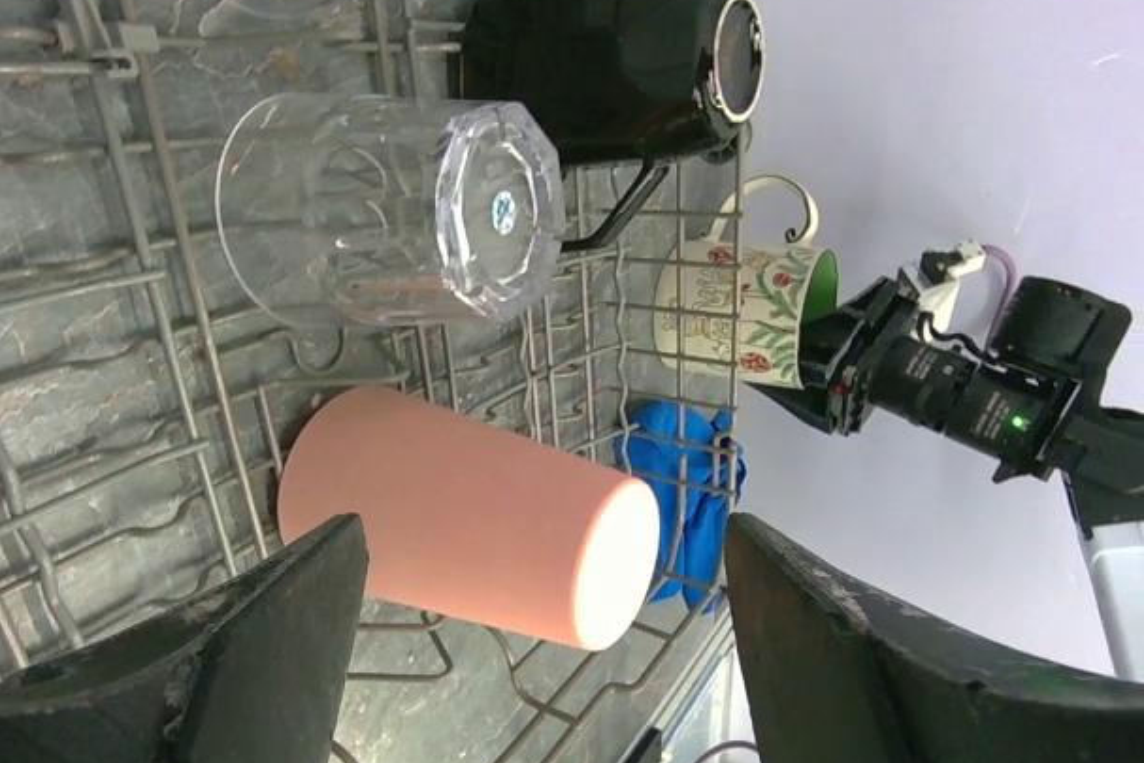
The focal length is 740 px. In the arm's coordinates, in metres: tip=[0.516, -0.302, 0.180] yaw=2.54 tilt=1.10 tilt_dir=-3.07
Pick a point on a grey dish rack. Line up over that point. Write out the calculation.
Grey dish rack: pixel (123, 405)
Spot straight below the gripper: (121, 408)
Gap right in the picture ≈ 0.001 m
Gap up in the picture ≈ 0.001 m
Picture right, in the arm's axes = (cos(yaw), sin(yaw)) = (cos(2.54), sin(2.54)) = (-0.824, 0.566)
Picture up, in the arm's axes = (-sin(yaw), cos(yaw)) = (-0.566, -0.824)
Move = gap right × picture right + gap up × picture up = 0.001 × (-0.824, 0.566) + 0.001 × (-0.566, -0.824) = (-0.001, 0.000) m
Target = tip + move = (0.516, -0.302) + (-0.001, 0.000) = (0.515, -0.302) m
Distance to move = √((-0.001)² + 0.000²) = 0.001 m
Lined up before the move (within 0.02 m)? 0.001 < 0.02, so yes
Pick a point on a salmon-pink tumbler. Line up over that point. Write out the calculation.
Salmon-pink tumbler: pixel (496, 528)
Spot straight below the gripper: (121, 408)
Gap right in the picture ≈ 0.060 m
Gap up in the picture ≈ -0.040 m
Picture right, in the arm's axes = (cos(yaw), sin(yaw)) = (cos(2.54), sin(2.54)) = (-0.824, 0.566)
Picture up, in the arm's axes = (-sin(yaw), cos(yaw)) = (-0.566, -0.824)
Move = gap right × picture right + gap up × picture up = 0.060 × (-0.824, 0.566) + (-0.040) × (-0.566, -0.824) = (-0.027, 0.067) m
Target = tip + move = (0.516, -0.302) + (-0.027, 0.067) = (0.489, -0.235) m
Distance to move = √((-0.027)² + 0.067²) = 0.072 m
Lined up before the move (within 0.02 m)? 0.072 ≥ 0.02, so no
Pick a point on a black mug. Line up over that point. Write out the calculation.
Black mug: pixel (630, 64)
Spot straight below the gripper: (121, 408)
Gap right in the picture ≈ 0.163 m
Gap up in the picture ≈ 0.113 m
Picture right, in the arm's axes = (cos(yaw), sin(yaw)) = (cos(2.54), sin(2.54)) = (-0.824, 0.566)
Picture up, in the arm's axes = (-sin(yaw), cos(yaw)) = (-0.566, -0.824)
Move = gap right × picture right + gap up × picture up = 0.163 × (-0.824, 0.566) + 0.113 × (-0.566, -0.824) = (-0.198, -0.001) m
Target = tip + move = (0.516, -0.302) + (-0.198, -0.001) = (0.318, -0.303) m
Distance to move = √((-0.198)² + (-0.001)²) = 0.198 m
Lined up before the move (within 0.02 m)? 0.198 ≥ 0.02, so no
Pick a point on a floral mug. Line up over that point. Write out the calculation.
Floral mug: pixel (786, 283)
Spot straight below the gripper: (121, 408)
Gap right in the picture ≈ 0.402 m
Gap up in the picture ≈ 0.009 m
Picture right, in the arm's axes = (cos(yaw), sin(yaw)) = (cos(2.54), sin(2.54)) = (-0.824, 0.566)
Picture up, in the arm's axes = (-sin(yaw), cos(yaw)) = (-0.566, -0.824)
Move = gap right × picture right + gap up × picture up = 0.402 × (-0.824, 0.566) + 0.009 × (-0.566, -0.824) = (-0.336, 0.220) m
Target = tip + move = (0.516, -0.302) + (-0.336, 0.220) = (0.180, -0.082) m
Distance to move = √((-0.336)² + 0.220²) = 0.402 m
Lined up before the move (within 0.02 m)? 0.402 ≥ 0.02, so no
